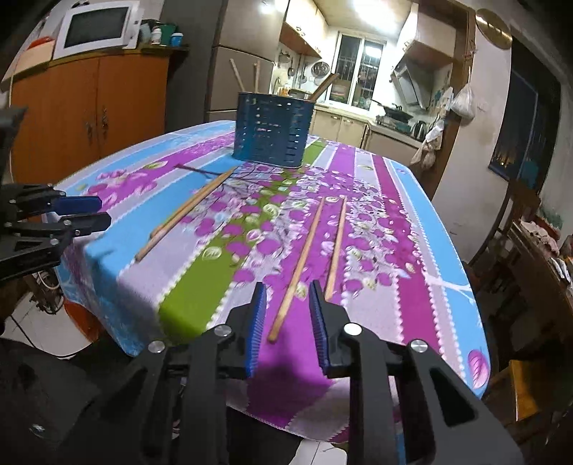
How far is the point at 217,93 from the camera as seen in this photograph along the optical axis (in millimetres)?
872

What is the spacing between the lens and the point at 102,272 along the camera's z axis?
159 mm

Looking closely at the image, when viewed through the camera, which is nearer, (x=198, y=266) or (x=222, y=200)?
(x=198, y=266)

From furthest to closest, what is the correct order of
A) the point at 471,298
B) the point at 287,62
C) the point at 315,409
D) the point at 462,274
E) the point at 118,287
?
the point at 287,62, the point at 462,274, the point at 471,298, the point at 118,287, the point at 315,409

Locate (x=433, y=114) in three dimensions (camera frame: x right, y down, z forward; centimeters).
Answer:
(134.0, -112.2, 145.6)

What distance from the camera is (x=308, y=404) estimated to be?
0.399 feet

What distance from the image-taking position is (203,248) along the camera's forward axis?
20.8cm

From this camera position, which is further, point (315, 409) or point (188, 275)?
point (188, 275)

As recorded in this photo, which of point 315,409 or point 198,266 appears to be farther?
point 198,266

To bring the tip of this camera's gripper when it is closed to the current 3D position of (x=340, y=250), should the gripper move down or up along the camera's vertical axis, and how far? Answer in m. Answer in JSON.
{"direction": "up", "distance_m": 0.021}

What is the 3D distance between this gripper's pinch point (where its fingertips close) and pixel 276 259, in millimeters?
88

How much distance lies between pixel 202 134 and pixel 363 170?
473mm

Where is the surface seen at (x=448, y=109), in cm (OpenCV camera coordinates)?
(109.4, -86.2, 100.8)

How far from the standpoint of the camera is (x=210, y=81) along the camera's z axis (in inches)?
31.86

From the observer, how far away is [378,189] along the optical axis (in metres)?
0.42

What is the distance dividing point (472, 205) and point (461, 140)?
1.679 ft

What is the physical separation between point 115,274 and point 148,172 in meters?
0.25

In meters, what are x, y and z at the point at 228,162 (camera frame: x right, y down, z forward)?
(-0.116, -0.143, 0.402)

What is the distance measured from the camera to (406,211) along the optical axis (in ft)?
1.21

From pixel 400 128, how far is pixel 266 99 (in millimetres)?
2088

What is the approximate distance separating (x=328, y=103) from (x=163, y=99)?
3029mm

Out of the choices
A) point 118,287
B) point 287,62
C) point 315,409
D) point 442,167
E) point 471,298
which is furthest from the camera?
point 287,62

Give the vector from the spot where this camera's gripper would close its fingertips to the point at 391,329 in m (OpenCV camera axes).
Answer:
(0.089, 0.046, 0.036)

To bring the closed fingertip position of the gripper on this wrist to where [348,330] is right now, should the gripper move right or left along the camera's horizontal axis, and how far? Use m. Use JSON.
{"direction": "right", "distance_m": 0.022}

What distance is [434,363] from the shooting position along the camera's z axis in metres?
0.05

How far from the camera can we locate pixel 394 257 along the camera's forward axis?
248 mm

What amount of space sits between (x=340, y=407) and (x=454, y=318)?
0.530ft
